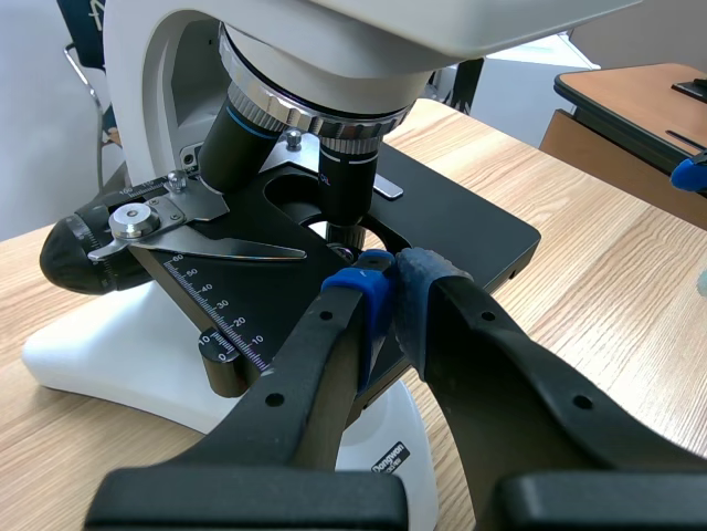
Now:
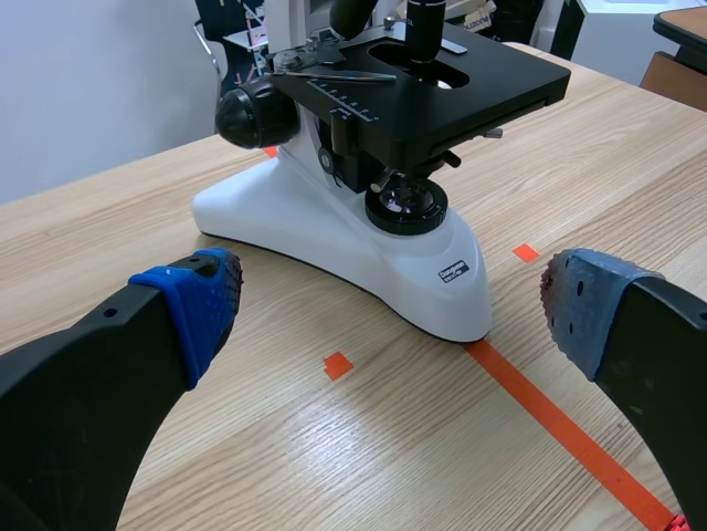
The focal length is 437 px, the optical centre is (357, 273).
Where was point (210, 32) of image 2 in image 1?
[86, 58]
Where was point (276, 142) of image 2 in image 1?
[140, 282]
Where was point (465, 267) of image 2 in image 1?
[405, 451]
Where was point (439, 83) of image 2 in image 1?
[365, 236]
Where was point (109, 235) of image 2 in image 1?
out of view
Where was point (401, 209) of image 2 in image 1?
hidden
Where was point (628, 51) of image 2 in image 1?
[523, 95]
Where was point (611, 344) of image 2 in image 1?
on the gripper
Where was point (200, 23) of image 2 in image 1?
[73, 47]
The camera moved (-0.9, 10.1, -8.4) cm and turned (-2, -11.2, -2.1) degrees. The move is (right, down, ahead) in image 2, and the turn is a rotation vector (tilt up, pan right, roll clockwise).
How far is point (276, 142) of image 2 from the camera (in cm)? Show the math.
Match in image 1: (140, 282)
Lens distortion: small
With the camera's turn undone = (140, 282) rotated by (2, 11.2, 2.1) degrees = (238, 261)
Disparity in y = 261 - 142 = 119 px
Pixels from centre = 261 - 273 = -12 px
Depth = (focal length * move down - pixels from centre * move ahead) / disparity = (437 * 10.1 - (-12) * (-8.4)) / 119 = (4413.7 - 100.8) / 119 = 4312.9 / 119 = 36.2 cm
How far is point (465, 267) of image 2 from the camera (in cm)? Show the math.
Match in image 1: (405, 451)
Lens distortion: small
With the camera's turn undone = (405, 451) rotated by (2, 11.2, 2.1) degrees = (487, 443)
Disparity in y = 443 - 267 = 176 px
Pixels from centre = 443 - 273 = 170 px
Depth = (focal length * move down - pixels from centre * move ahead) / disparity = (437 * 10.1 - 170 * (-8.4)) / 176 = (4413.7 - (-1428)) / 176 = 5841.7 / 176 = 33.2 cm
